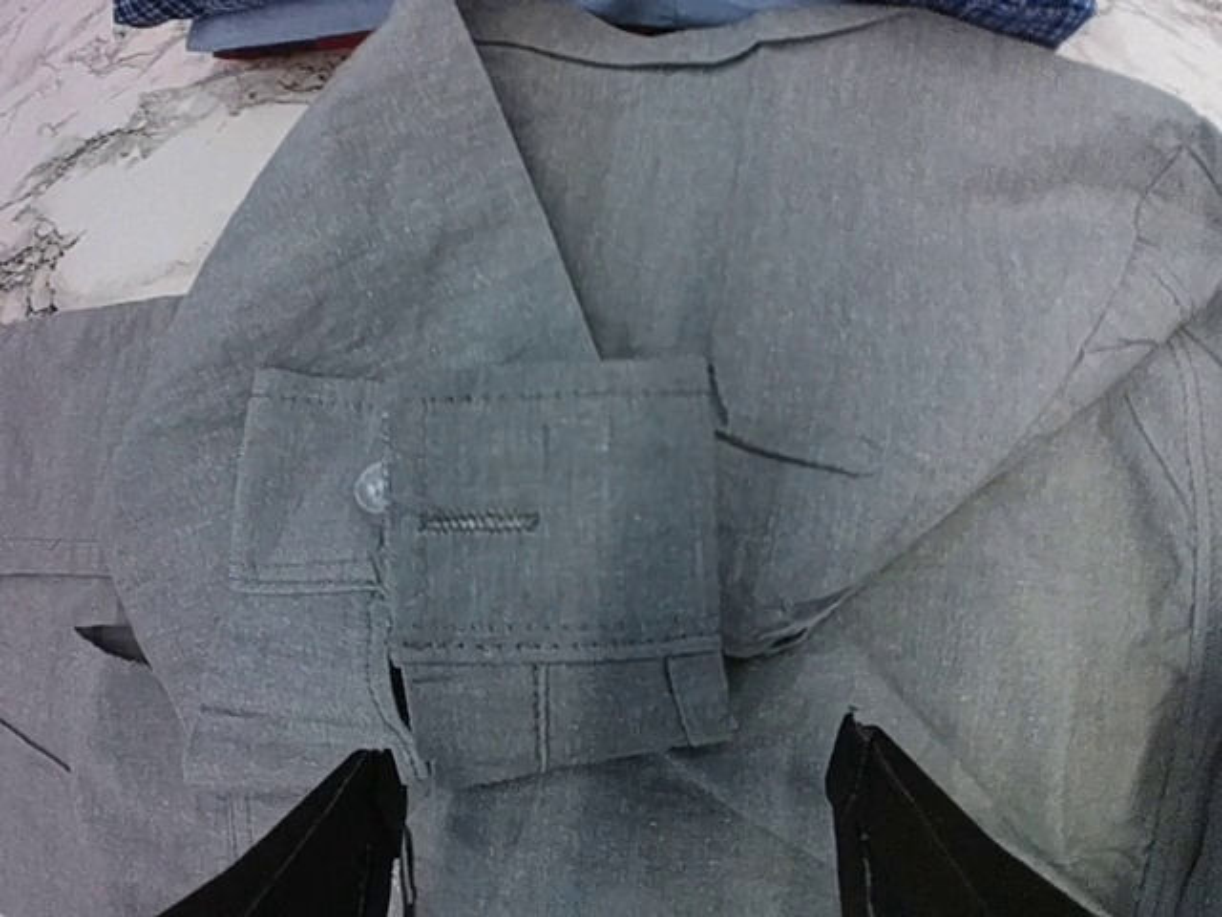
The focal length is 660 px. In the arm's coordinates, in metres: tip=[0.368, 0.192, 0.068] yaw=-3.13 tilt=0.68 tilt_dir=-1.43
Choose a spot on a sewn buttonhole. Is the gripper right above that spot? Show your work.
Sewn buttonhole: at (480, 522)
Spot straight below the gripper: (613, 753)
Offset right in the picture ≈ -0.022 m
Offset up in the picture ≈ 0.043 m
Picture right, in the arm's axes = (cos(yaw), sin(yaw)) = (cos(-3.13), sin(-3.13)) = (-1.000, -0.012)
Picture up, in the arm's axes = (-sin(yaw), cos(yaw)) = (0.012, -1.000)
Move = offset right · picture right + offset up · picture up = -0.022 · (-1.000, -0.012) + 0.043 · (0.012, -1.000) = (0.023, -0.043) m
Target = tip + move = (0.368, 0.192) + (0.023, -0.043) = (0.391, 0.149) m
Length of the move = √(0.023² + (-0.043)²) = 0.049 m
Lined up (within 0.02 m)? 0.049 ≥ 0.02, so no
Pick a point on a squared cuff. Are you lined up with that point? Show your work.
Squared cuff: at (556, 554)
Spot straight below the gripper: (613, 753)
Offset right in the picture ≈ -0.009 m
Offset up in the picture ≈ 0.038 m
Picture right, in the arm's axes = (cos(yaw), sin(yaw)) = (cos(-3.13), sin(-3.13)) = (-1.000, -0.012)
Picture up, in the arm's axes = (-sin(yaw), cos(yaw)) = (0.012, -1.000)
Move = offset right · picture right + offset up · picture up = -0.009 · (-1.000, -0.012) + 0.038 · (0.012, -1.000) = (0.009, -0.038) m
Target = tip + move = (0.368, 0.192) + (0.009, -0.038) = (0.377, 0.154) m
Length of the move = √(0.009² + (-0.038)²) = 0.039 m
Lined up (within 0.02 m)? 0.039 ≥ 0.02, so no
